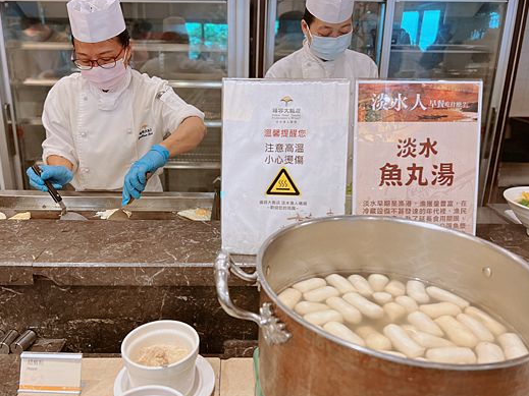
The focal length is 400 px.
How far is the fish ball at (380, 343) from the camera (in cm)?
72.7
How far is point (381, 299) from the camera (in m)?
0.857
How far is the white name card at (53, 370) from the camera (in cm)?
90.2
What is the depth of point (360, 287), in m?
0.886
